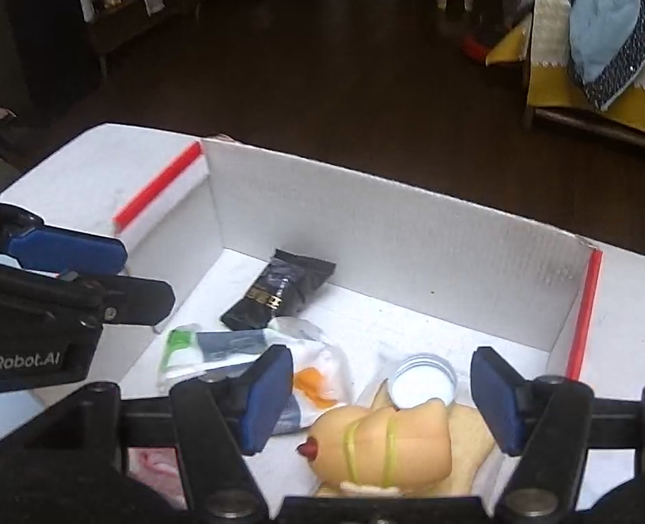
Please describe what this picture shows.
Black and blue robotic gripper fingers are positioned over an open white box holding several small items, including packets and a tan toy-like object, with a dark floor in the background.
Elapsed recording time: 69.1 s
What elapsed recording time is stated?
69.1 s
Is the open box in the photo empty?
No, it is not.
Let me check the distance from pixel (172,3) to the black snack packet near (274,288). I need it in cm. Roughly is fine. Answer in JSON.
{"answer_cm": 284}
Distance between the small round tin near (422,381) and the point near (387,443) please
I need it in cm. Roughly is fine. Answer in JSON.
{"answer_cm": 7}
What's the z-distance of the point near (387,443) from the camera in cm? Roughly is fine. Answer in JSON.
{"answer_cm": 23}
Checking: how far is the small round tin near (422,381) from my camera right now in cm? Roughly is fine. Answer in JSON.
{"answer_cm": 29}
